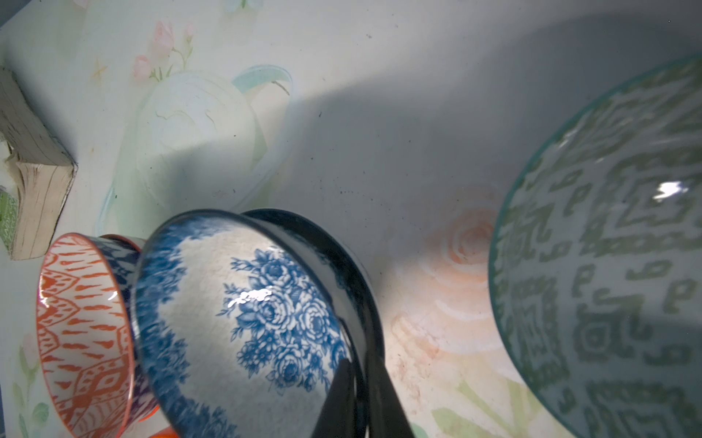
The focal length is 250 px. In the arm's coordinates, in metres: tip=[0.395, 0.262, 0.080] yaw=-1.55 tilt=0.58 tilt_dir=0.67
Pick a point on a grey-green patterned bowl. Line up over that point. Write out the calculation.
Grey-green patterned bowl: at (607, 265)
Spot straight below the gripper: (394, 311)
Offset right in the image: about 0.100 m
Offset up in the image: about 0.035 m
Image right, in the arm's axes = (cos(yaw), sin(yaw)) = (cos(-1.55), sin(-1.55)) = (0.021, -1.000)
Image up, in the arm's axes = (-sin(yaw), cos(yaw)) = (1.000, 0.021)
Move = offset right * image right + offset up * image up = 0.100 * (0.021, -1.000) + 0.035 * (1.000, 0.021) = (0.037, -0.099) m
New position = tip + move = (0.395, 0.262) + (0.037, -0.099) = (0.432, 0.163) m
Length of the move = sqrt(0.037^2 + (-0.099)^2) = 0.106 m
Lined up already (within 0.02 m)? 0.106 >= 0.02, so no
